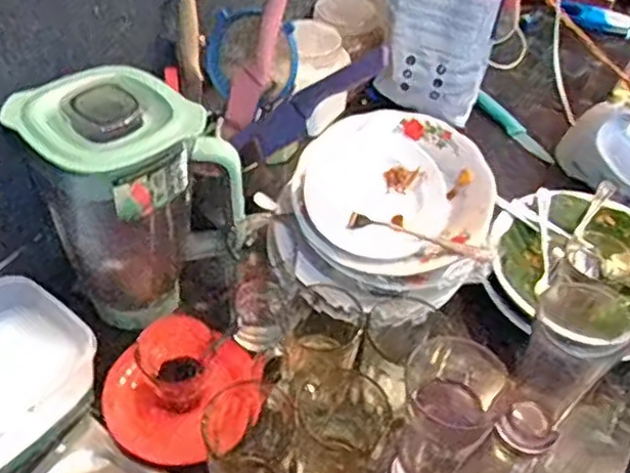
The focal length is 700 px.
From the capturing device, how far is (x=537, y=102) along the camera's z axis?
1115 millimetres

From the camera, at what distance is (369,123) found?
31.38 inches

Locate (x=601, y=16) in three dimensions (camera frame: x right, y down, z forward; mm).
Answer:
(524, -401, 1279)

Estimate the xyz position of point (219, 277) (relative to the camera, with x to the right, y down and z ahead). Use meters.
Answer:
(-0.103, 0.045, 0.756)

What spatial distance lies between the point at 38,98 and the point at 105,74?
0.194 ft

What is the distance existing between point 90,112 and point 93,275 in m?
0.180

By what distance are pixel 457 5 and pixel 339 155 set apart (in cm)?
32.0

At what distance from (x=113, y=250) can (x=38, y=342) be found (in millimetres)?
121

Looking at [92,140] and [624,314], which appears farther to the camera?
[624,314]

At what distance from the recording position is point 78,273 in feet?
2.312

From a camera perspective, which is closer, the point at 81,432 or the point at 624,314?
the point at 81,432

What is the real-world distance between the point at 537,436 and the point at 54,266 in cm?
50.8

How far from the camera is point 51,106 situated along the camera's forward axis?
0.591 meters

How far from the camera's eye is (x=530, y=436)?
69.8 cm

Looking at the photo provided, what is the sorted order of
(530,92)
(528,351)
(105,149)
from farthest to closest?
1. (530,92)
2. (528,351)
3. (105,149)

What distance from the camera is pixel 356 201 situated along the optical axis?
29.33 inches

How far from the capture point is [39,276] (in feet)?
2.300

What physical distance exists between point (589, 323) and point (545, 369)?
0.079m

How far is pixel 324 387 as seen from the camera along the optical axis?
0.617 m

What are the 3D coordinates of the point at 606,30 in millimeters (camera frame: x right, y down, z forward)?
(537, -379, 1288)

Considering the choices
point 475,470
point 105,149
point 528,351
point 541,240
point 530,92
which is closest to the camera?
point 105,149

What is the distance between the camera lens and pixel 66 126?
587mm
